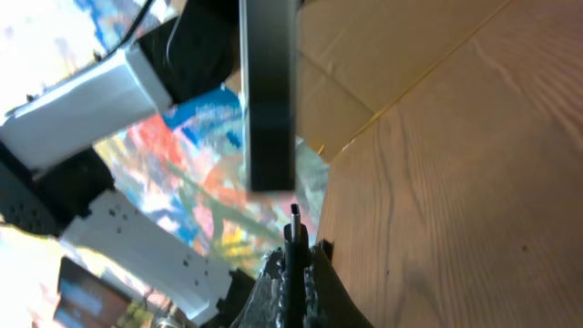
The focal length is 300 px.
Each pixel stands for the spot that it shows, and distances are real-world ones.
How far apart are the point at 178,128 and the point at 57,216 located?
0.753m

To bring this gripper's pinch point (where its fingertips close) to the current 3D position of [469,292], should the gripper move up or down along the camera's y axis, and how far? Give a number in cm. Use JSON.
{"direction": "down", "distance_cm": 9.6}

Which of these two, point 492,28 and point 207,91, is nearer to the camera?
point 207,91

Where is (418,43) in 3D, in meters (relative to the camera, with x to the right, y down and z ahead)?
(0.302, -0.277, 0.684)

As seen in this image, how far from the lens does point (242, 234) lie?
4.163 ft

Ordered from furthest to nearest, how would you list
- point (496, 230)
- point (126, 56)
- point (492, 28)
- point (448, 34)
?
point (448, 34) → point (492, 28) → point (496, 230) → point (126, 56)

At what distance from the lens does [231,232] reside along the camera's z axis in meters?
1.278

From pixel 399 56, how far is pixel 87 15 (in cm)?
88.5

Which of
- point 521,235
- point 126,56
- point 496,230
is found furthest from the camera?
point 496,230

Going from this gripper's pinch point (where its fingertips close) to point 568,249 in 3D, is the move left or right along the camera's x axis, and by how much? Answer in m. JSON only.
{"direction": "right", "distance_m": 0.237}

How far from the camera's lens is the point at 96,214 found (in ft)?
1.100

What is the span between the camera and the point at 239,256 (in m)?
1.358

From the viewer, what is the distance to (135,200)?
4.281 feet

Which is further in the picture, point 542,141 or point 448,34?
point 448,34

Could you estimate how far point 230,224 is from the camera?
124.8 centimetres

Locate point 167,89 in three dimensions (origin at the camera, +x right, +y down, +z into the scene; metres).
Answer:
(-0.093, -0.056, 0.226)

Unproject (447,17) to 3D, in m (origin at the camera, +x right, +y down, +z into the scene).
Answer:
(0.348, -0.316, 0.640)

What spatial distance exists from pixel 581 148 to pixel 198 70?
370 millimetres

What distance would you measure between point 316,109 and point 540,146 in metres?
0.574

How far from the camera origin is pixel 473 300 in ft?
0.941

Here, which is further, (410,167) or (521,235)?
(410,167)

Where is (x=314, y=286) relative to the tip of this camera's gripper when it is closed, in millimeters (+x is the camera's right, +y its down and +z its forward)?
(6, -6, -26)

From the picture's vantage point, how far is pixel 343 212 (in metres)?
0.633

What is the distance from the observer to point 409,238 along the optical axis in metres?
0.418

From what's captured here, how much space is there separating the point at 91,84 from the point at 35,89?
1097mm

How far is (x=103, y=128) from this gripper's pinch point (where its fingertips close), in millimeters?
239

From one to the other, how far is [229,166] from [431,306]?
844 mm
